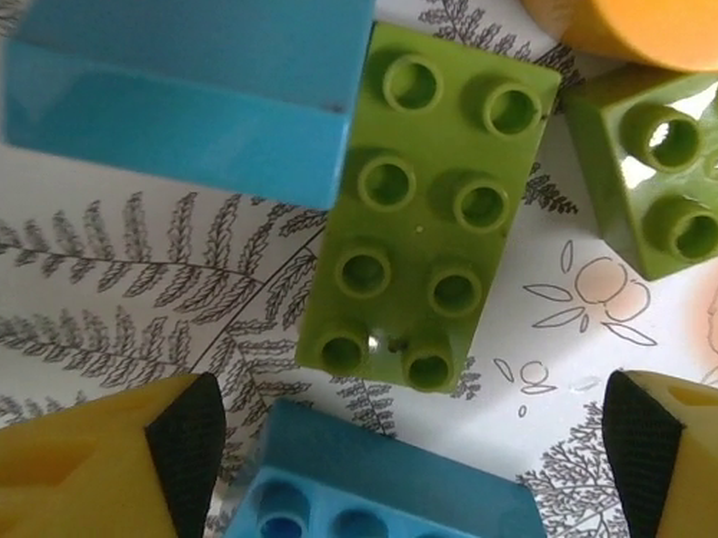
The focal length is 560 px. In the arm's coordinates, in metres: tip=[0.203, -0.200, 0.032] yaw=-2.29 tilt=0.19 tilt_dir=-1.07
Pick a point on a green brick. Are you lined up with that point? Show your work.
Green brick: at (420, 223)
Spot straight below the gripper: (410, 374)
Gap right in the picture ≈ 0.002 m
Gap up in the picture ≈ 0.028 m
Picture right, in the arm's axes = (cos(yaw), sin(yaw)) = (cos(-2.29), sin(-2.29)) = (-0.659, -0.752)
Picture up, in the arm's axes = (-sin(yaw), cos(yaw)) = (0.752, -0.659)
Move = gap right × picture right + gap up × picture up = 0.002 × (-0.659, -0.752) + 0.028 × (0.752, -0.659) = (0.020, -0.020) m
Goal = tip + move = (0.203, -0.200) + (0.020, -0.020) = (0.223, -0.220) m
Distance to move = √(0.020² + (-0.020)²) = 0.028 m
Lined up (within 0.02 m)? 0.028 ≥ 0.02, so no
